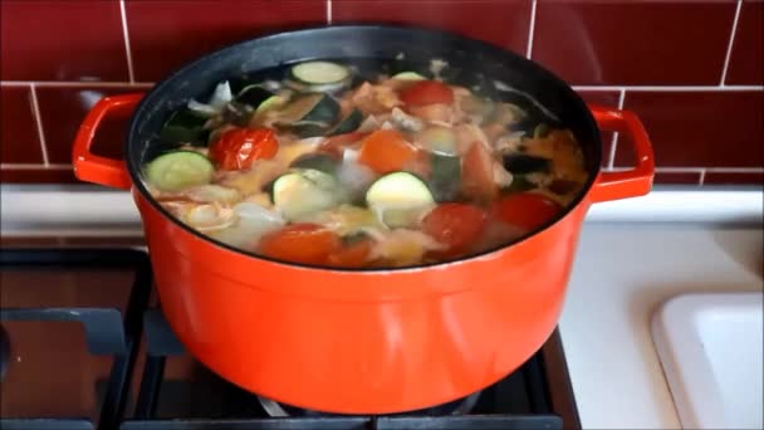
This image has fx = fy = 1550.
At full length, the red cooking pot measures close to 32.4 centimeters.
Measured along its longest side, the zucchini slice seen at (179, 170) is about 4.2 centimeters.
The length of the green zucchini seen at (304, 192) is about 4.2 centimeters.
